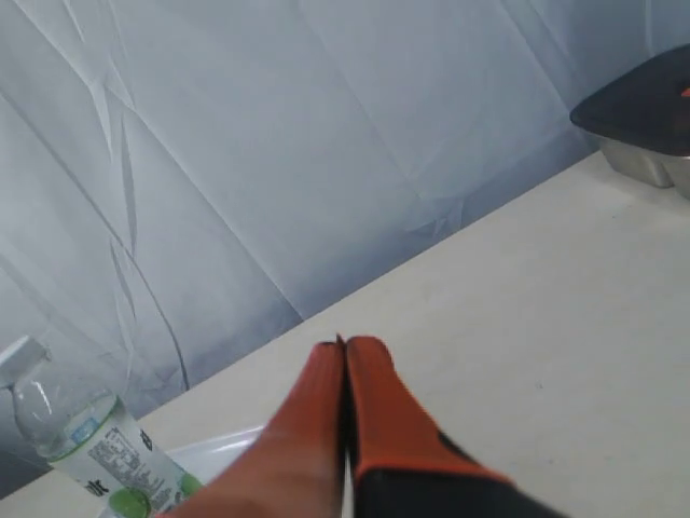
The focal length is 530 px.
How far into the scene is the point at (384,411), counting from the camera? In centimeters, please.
8.5

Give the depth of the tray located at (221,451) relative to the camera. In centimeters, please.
55.5

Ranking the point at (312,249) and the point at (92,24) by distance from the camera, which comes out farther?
point at (312,249)

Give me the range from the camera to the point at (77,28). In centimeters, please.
65.4

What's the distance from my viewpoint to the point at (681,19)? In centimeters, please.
72.2

